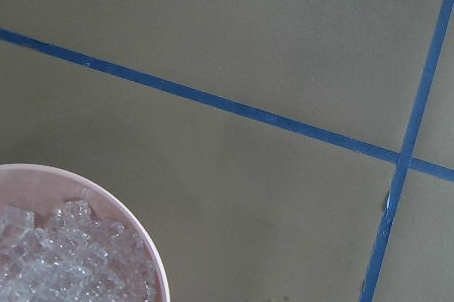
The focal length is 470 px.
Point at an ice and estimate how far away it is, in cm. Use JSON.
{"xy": [15, 221], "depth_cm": 35.5}
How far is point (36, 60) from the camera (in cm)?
41.6
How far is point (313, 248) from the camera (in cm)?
39.2
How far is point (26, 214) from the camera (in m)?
0.36
